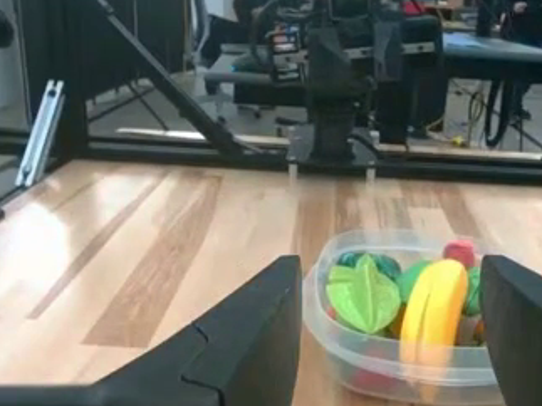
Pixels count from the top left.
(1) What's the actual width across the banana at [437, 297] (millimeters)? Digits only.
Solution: 33
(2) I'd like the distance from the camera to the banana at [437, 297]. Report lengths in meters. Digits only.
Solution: 0.342
